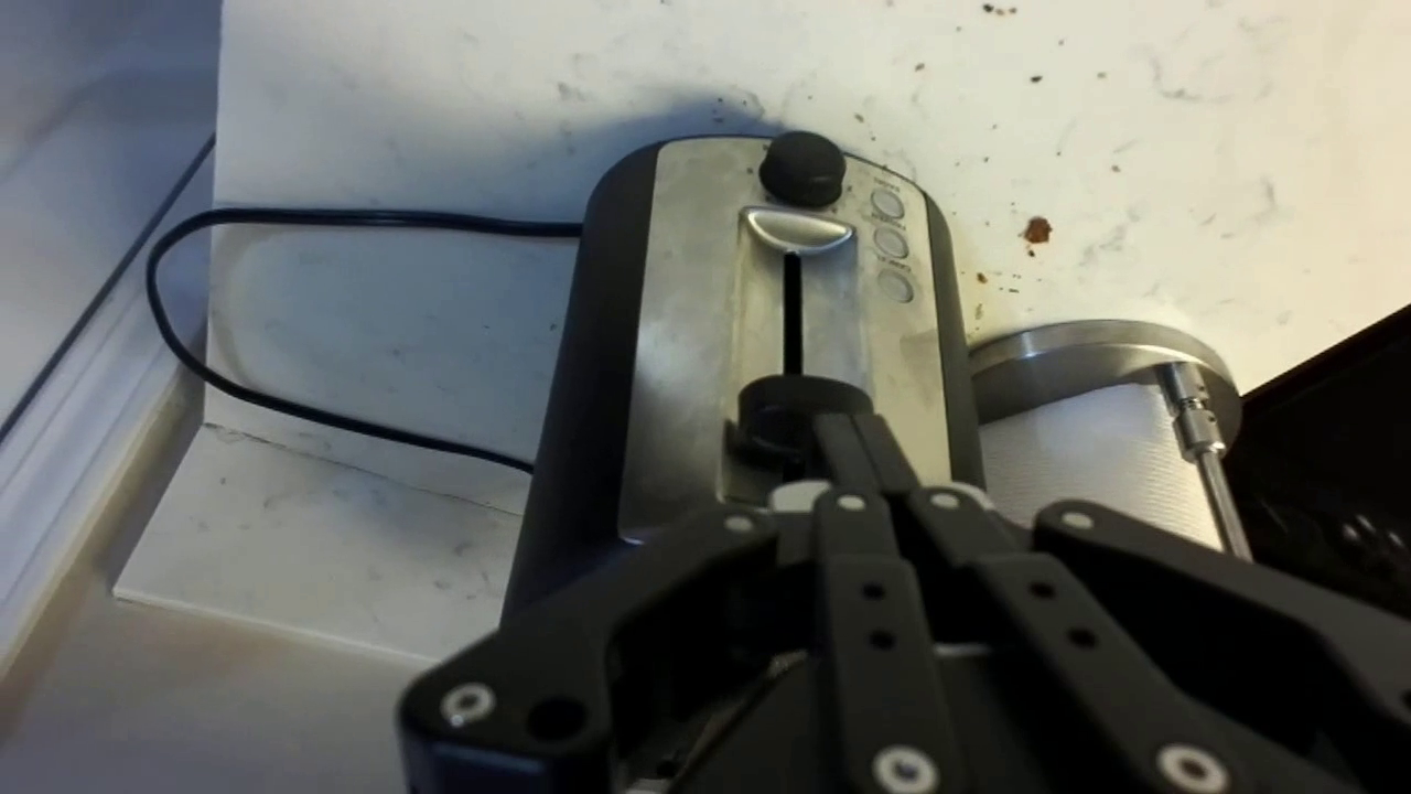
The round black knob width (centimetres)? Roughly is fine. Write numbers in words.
three centimetres
